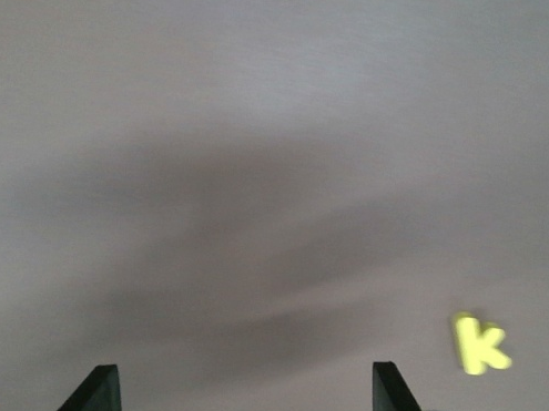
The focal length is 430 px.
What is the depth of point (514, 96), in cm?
20.2
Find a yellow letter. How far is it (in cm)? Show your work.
Location: (478, 343)
Endpoints: (457, 346), (503, 336)
Span in pixels = sqrt((503 - 457)^2 + (346 - 336)^2) = 47 px
Real span: about 2.4 cm
Depth = focal length * real span / span in pixels = 430 * 2.4 / 47 = 22.0 cm
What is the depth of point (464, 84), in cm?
20.1
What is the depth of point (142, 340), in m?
0.23
